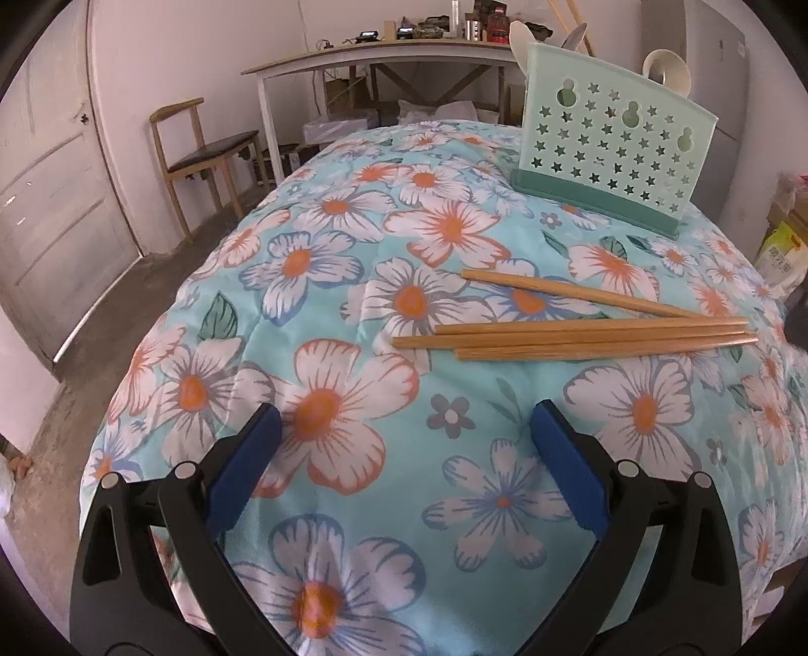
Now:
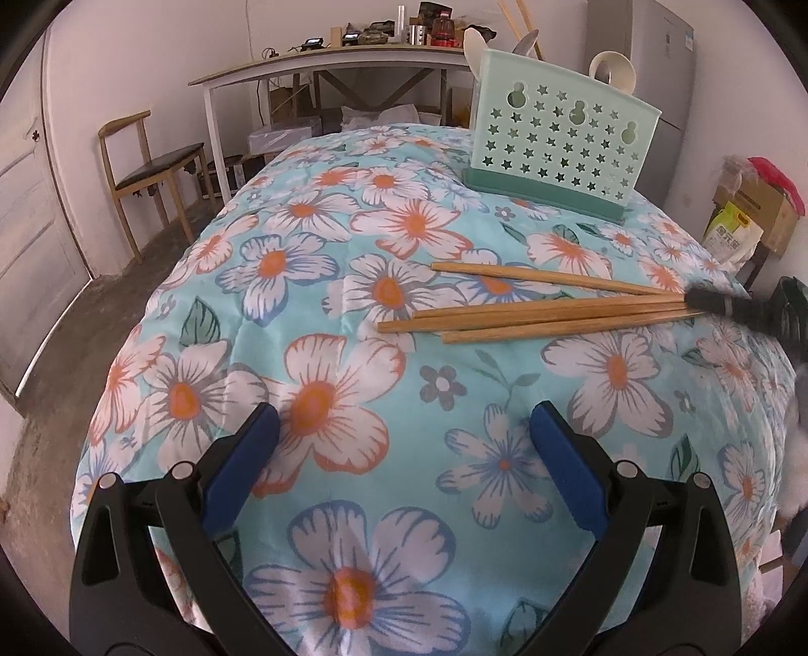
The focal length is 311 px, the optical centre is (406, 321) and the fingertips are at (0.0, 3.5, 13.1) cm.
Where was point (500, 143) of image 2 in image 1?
[549, 144]
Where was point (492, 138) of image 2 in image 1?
[541, 138]
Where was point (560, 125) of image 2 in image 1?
[613, 128]
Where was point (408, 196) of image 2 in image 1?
[447, 196]
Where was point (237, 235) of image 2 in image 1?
[266, 230]
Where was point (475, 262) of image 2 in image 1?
[510, 273]
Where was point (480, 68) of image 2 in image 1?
[528, 63]
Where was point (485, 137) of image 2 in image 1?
[533, 137]
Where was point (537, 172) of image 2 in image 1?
[588, 177]
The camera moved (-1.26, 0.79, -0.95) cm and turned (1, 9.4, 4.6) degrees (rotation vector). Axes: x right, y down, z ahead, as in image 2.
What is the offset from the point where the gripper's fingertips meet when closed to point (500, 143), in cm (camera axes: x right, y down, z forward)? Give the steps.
Match in image 1: (549, 144)
Lens distortion: too large to triangulate
Depth ≈ 24.1 cm
Right of the camera ≈ 8.6 cm
Down from the camera ≈ -16.2 cm
From the fingertips = (right, down, depth) − fingertips = (8.6, -16.2, 24.1) − (0.0, 3.5, 13.1) = (8.6, -19.7, 11.0) cm
Between the fingers? no
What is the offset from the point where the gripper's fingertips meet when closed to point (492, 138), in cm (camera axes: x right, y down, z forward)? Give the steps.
Match in image 1: (541, 138)
Lens distortion: too large to triangulate
Depth ≈ 23.8 cm
Right of the camera ≈ 7.7 cm
Down from the camera ≈ -16.5 cm
From the fingertips = (right, down, depth) − fingertips = (7.7, -16.5, 23.8) − (0.0, 3.5, 13.1) = (7.7, -20.0, 10.7) cm
Between the fingers? no
